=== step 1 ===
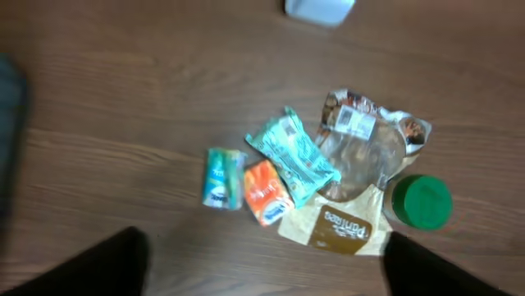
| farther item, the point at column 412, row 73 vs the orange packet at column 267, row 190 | The point at column 412, row 73 |
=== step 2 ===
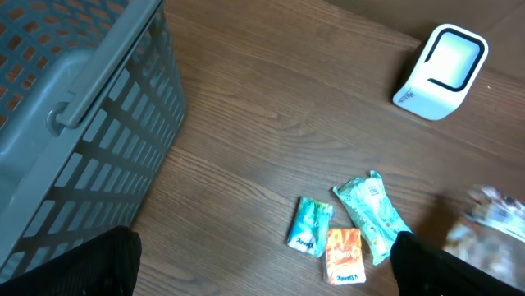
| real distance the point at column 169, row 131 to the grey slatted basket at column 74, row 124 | 20.9 cm |
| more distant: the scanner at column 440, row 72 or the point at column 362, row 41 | The point at column 362, row 41 |
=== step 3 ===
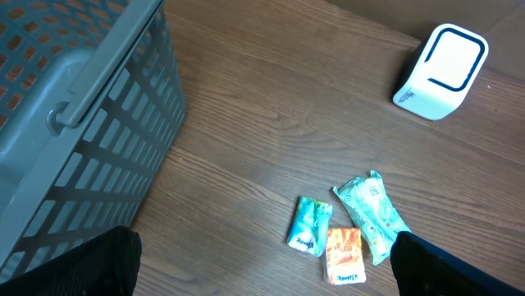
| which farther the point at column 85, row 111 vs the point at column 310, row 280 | The point at column 310, row 280 |
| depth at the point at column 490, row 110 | 47.5 cm |
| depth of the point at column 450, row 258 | 7.3 cm |
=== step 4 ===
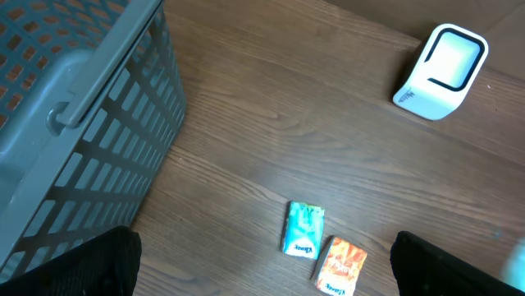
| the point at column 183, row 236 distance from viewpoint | 40.2 cm |
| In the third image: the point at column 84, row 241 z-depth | 25.3 cm |
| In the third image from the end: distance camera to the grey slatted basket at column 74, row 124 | 15.2 cm |
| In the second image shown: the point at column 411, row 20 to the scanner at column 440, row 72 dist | 13.4 cm |
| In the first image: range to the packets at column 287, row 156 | 36.1 cm |
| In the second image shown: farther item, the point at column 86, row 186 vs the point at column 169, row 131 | The point at column 169, row 131 |
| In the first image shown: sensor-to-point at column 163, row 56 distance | 37.2 cm |
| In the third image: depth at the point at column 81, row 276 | 6.8 cm |
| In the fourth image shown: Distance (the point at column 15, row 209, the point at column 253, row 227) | 30.5 cm |
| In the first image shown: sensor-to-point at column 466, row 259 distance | 41.8 cm |
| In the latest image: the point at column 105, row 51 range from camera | 16.2 cm |
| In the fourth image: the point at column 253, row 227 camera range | 40.9 cm |
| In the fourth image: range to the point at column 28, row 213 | 14.4 cm |
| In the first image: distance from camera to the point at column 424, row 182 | 32.5 cm |
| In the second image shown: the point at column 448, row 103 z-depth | 40.9 cm |
